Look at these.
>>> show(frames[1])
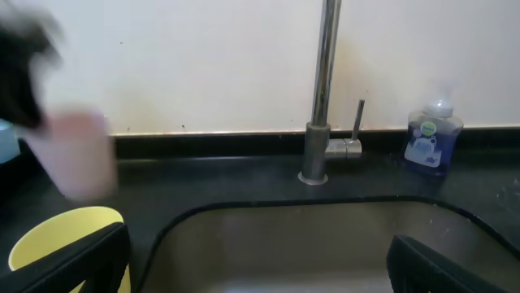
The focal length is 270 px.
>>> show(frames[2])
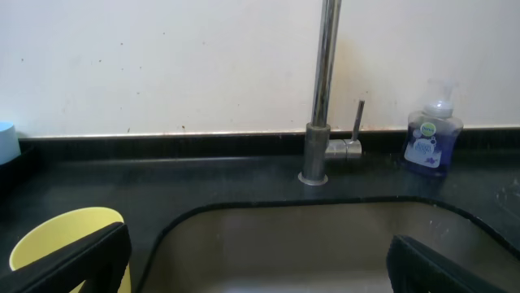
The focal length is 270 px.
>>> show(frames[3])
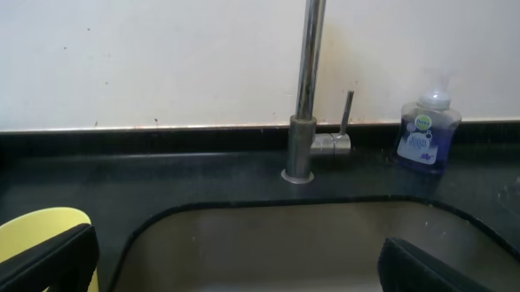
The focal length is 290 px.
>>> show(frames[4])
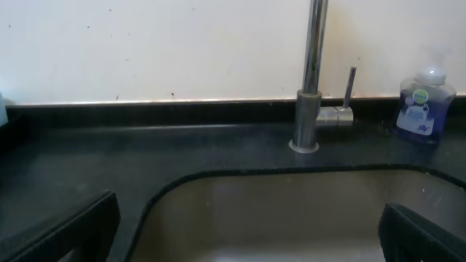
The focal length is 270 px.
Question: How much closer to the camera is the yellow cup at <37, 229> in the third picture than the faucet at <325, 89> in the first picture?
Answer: 14.3cm

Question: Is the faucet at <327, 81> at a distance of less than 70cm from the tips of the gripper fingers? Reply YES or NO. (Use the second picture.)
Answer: YES

